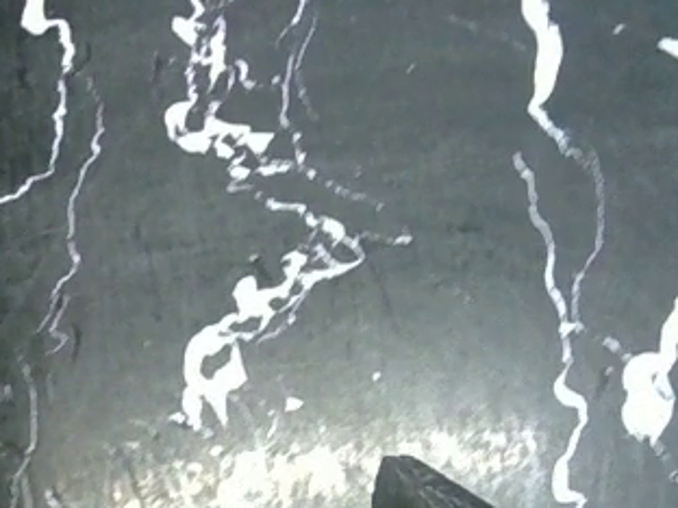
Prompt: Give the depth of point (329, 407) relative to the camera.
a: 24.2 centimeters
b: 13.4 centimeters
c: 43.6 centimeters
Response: a

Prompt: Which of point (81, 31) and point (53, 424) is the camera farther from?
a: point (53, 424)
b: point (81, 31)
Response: b

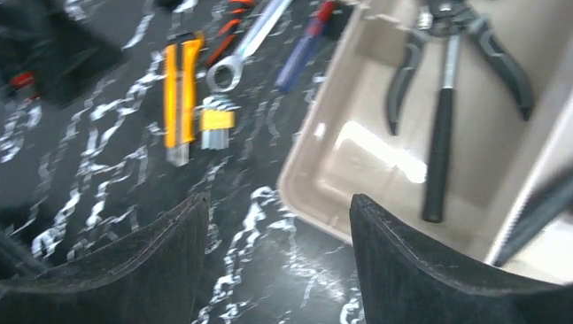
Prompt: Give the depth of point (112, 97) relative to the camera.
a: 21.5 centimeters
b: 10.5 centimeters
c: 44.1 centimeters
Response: c

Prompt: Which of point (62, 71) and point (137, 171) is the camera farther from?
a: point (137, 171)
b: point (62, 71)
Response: a

